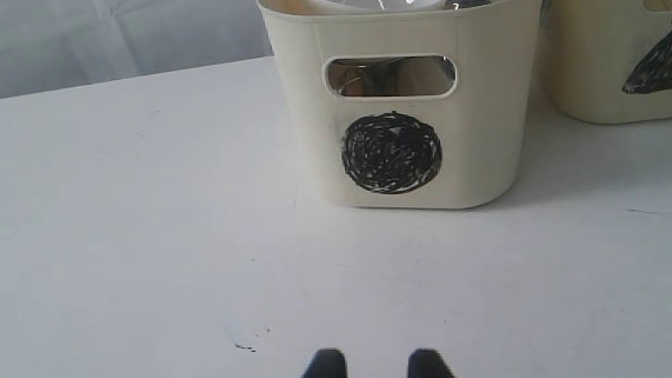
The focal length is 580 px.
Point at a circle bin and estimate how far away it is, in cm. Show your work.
Location: (439, 145)
Opposite edges: (285, 94), (527, 94)
Apparent span = 527 - 285 = 242 px
True span: about 16.0 cm
Distance from the camera = focal length * true span / apparent span = 580 * 16.0 / 242 = 38.3 cm
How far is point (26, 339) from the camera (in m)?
0.378
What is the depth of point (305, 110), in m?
0.387
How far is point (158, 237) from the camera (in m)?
0.453
